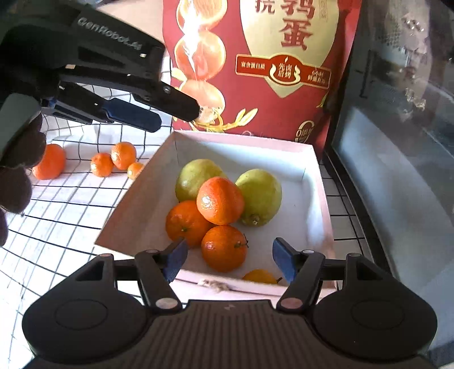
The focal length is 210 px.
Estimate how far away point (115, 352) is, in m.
0.03
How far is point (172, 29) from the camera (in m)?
0.22
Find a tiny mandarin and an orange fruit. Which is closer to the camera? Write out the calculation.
Tiny mandarin: pixel (101, 165), depth ≈ 29.4 cm
Orange fruit: pixel (224, 245), depth ≈ 18.5 cm
Comparison: 18.5 < 29.4
Answer: orange fruit
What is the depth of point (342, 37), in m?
0.18
